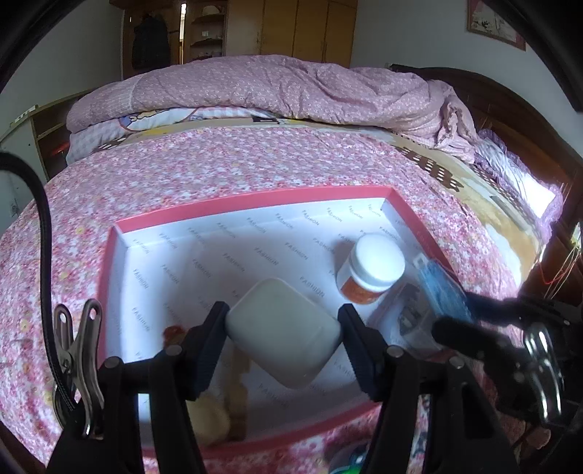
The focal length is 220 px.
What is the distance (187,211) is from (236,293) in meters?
0.081

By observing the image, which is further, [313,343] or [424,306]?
[424,306]

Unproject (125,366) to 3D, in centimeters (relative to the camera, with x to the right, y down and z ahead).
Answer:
(-6.3, 4.7, 6.4)

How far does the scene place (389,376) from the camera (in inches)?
2.64

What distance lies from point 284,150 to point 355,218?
232mm

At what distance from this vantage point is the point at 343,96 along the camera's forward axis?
22.72 inches

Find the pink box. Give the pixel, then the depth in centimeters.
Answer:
(254, 198), 19.2 centimeters

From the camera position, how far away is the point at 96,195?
0.735ft

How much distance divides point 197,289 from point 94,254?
0.412 ft

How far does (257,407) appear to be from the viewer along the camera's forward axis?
117mm

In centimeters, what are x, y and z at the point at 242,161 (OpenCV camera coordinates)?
(-6.3, -13.8, 32.6)

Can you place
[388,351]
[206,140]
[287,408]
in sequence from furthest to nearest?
[206,140] → [287,408] → [388,351]

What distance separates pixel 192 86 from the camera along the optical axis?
0.501 metres

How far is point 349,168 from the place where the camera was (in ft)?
1.145

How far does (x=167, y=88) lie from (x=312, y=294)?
711 mm

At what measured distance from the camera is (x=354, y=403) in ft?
0.405

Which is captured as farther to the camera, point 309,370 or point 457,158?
point 457,158

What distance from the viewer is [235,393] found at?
0.113 m

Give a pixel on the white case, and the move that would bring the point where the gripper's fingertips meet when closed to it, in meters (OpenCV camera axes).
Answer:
(284,334), offset (0.001, 0.005, -0.031)
